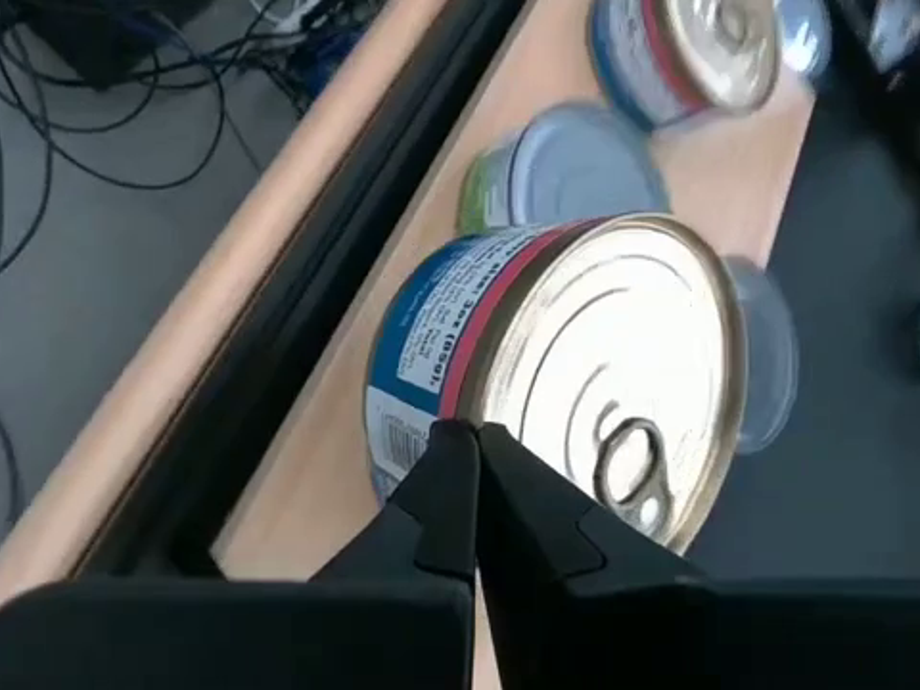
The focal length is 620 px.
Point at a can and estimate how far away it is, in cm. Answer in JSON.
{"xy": [560, 334], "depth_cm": 12.0}
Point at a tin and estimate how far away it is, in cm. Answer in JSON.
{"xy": [570, 171], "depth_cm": 21.4}
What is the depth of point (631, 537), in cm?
6.6
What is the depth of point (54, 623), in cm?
3.5
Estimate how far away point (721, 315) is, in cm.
14.1
